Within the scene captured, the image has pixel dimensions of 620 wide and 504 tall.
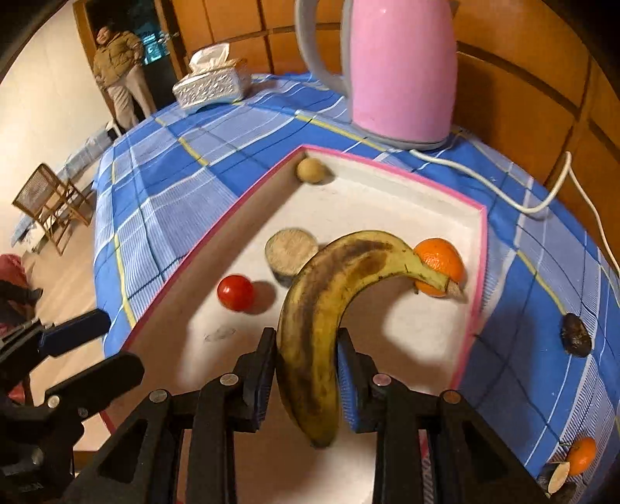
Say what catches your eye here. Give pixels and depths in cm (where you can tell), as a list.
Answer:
- brown-spotted yellow banana (329,302): 11.0 cm
- round orange (440,263): 13.0 cm
- shallow pink-rimmed white box tray (480,248): 14.1 cm
- dark wrinkled fruit (576,335)

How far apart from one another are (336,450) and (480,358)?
116 mm

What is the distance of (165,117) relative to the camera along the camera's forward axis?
49.0 cm

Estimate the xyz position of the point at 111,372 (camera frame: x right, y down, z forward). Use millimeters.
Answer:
(-83, 44, 70)

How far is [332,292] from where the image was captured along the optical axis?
0.111 m

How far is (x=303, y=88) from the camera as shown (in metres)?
0.411

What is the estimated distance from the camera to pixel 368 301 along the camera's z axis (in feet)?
0.521

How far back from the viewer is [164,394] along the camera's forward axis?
0.204ft

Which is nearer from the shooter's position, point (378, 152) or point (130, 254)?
point (130, 254)

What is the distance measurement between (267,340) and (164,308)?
98mm

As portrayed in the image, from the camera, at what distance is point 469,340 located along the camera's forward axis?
0.110 metres

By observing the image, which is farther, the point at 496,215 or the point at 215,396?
the point at 496,215

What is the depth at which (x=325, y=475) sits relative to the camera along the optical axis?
10.3cm

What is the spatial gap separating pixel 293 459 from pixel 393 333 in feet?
0.337

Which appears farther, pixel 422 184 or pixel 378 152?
pixel 378 152

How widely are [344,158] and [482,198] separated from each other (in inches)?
6.25

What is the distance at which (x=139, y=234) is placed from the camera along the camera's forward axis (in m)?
0.223

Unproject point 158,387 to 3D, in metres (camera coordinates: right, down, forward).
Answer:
(-0.109, 0.087, 0.137)
